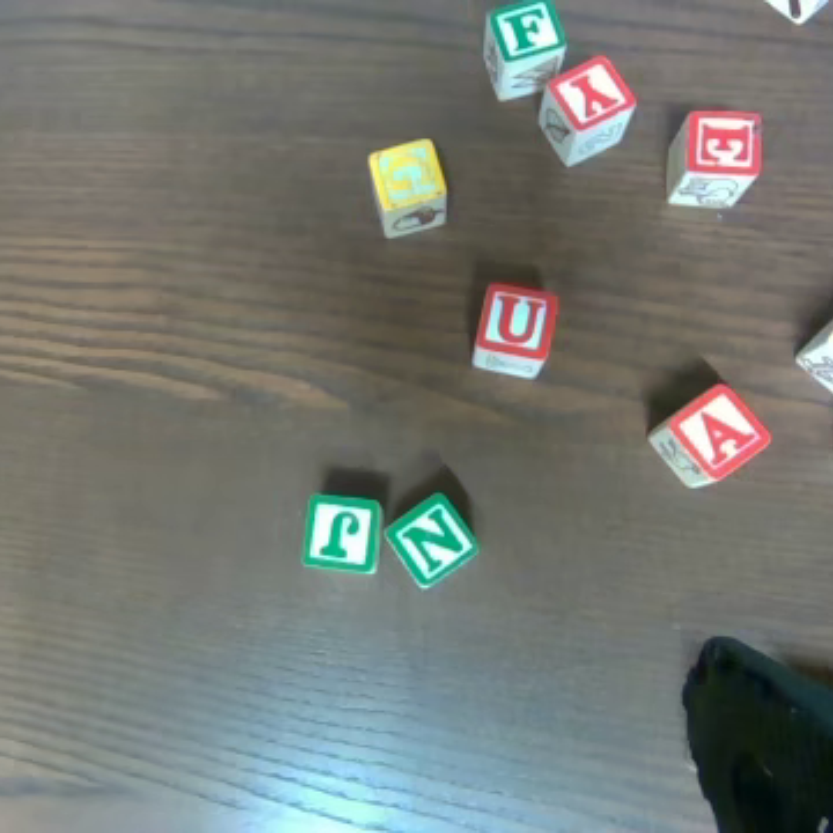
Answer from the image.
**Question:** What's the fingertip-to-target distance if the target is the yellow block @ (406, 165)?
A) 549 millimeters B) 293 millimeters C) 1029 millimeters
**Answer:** B

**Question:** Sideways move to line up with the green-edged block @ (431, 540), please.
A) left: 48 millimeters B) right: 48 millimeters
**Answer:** B

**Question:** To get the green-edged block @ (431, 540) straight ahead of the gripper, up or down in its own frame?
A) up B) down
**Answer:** B

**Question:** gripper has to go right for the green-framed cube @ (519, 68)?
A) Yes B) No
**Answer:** A

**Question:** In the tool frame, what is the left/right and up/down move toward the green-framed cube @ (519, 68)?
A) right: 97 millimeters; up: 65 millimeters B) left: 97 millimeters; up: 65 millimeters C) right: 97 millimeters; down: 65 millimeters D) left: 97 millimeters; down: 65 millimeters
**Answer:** A

